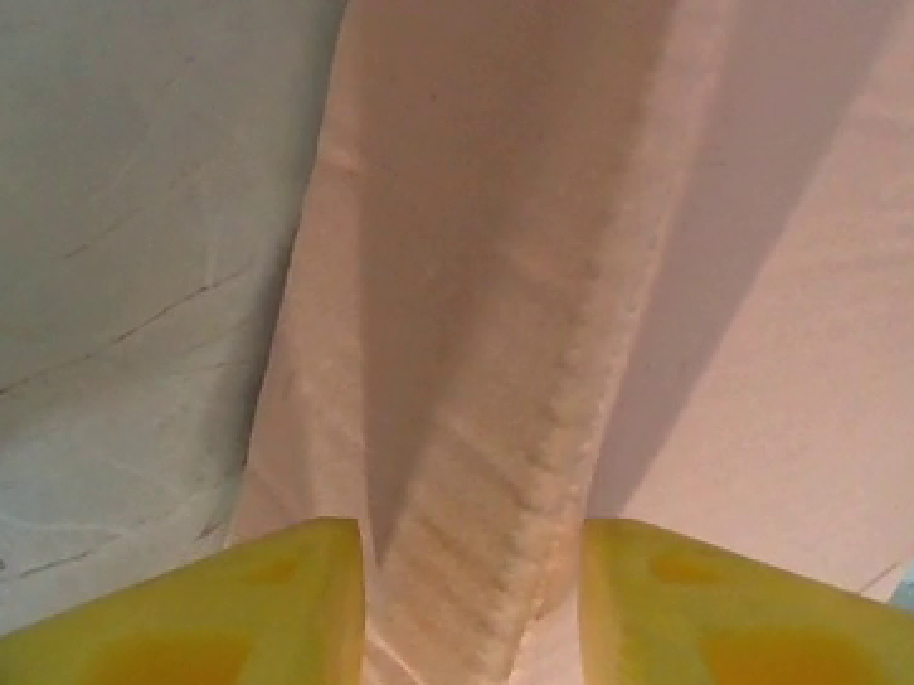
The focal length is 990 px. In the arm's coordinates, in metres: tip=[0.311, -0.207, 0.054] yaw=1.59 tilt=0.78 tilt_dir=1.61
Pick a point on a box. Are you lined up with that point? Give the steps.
Box: at (504, 348)
Spot straight below the gripper: (454, 560)
Gap right in the image ~ 0.008 m
Gap up in the image ~ 0.020 m
Image right, in the arm's axes = (cos(yaw), sin(yaw)) = (cos(1.59), sin(1.59)) = (-0.019, 1.000)
Image up, in the arm's axes = (-sin(yaw), cos(yaw)) = (-1.000, -0.019)
Move = gap right * image right + gap up * image up = 0.008 * (-0.019, 1.000) + 0.020 * (-1.000, -0.019) = (-0.020, 0.008) m
Goal = tip + move = (0.311, -0.207) + (-0.020, 0.008) = (0.291, -0.199) m
Distance to move = sqrt((-0.020)**2 + 0.008**2) = 0.022 m
Lined up (within 0.02 m)? 0.022 >= 0.02, so no
